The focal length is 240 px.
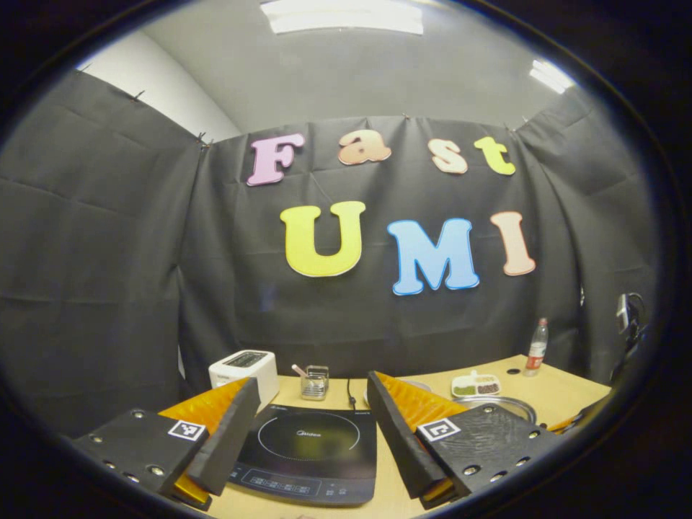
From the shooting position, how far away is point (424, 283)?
0.880 meters

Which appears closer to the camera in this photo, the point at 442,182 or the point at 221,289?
the point at 221,289

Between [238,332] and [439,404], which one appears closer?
[439,404]

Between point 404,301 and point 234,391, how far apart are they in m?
0.817

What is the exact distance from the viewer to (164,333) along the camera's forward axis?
2.285 feet

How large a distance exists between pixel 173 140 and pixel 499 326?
79.46 inches

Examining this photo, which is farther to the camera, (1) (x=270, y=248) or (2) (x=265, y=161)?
(2) (x=265, y=161)

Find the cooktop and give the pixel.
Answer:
(307, 447)

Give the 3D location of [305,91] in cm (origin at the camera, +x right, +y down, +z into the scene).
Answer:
(-35.5, -216.1, 190.9)

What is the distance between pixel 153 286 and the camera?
2.324 ft

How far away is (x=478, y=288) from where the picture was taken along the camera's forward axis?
859 mm

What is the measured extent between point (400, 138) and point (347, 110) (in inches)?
67.63

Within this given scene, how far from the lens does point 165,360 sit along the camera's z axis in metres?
0.647

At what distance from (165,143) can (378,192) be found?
3.982 feet

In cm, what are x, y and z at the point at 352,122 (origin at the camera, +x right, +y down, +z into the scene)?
(6.6, -89.1, 111.5)

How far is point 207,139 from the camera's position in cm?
122.4

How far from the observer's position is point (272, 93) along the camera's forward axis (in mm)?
1897

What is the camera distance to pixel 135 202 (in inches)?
26.49
